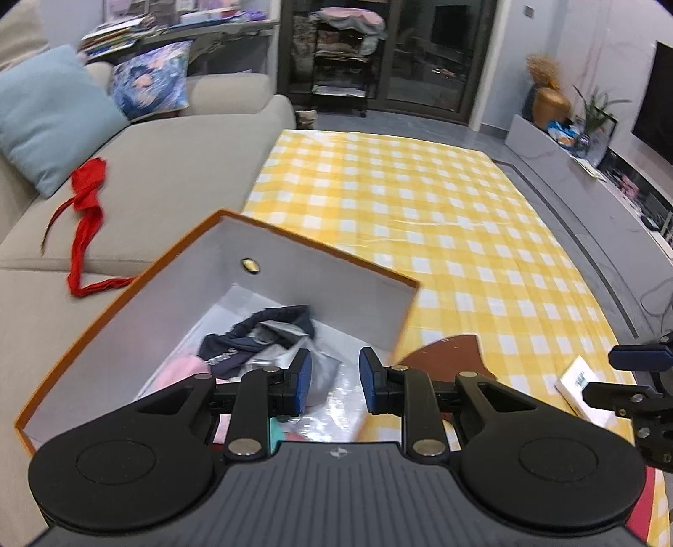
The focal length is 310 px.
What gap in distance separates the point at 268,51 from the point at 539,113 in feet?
6.79

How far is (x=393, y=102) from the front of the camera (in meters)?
2.29

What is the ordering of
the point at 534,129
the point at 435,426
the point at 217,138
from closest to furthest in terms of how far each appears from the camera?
the point at 435,426 < the point at 217,138 < the point at 534,129

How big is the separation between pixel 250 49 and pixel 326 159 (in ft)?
6.30

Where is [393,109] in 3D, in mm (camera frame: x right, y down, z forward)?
(458, -1430, 2320)

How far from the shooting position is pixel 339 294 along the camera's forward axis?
12.31 inches

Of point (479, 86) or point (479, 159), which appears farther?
point (479, 86)

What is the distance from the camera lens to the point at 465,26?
1801mm

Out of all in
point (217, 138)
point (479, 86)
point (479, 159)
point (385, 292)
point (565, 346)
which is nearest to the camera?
point (385, 292)

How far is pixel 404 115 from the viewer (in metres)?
2.31

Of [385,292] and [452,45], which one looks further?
[452,45]

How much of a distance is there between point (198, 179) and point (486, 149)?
7.209ft

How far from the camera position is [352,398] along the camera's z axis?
0.30 m

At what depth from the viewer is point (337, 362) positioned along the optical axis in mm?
318

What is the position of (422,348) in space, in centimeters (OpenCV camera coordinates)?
(9.7, 7.7, 34.7)

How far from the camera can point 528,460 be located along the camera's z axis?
0.159 ft

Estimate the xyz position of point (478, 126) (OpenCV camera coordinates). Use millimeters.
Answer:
(1221, -1354, 2311)

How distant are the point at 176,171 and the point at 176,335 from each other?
42.0 centimetres

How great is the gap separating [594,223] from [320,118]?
196.1 cm

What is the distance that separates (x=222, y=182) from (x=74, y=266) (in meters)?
0.32

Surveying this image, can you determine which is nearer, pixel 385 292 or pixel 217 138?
pixel 385 292

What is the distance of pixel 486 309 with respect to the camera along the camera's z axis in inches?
15.77

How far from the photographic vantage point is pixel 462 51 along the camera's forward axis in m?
1.98
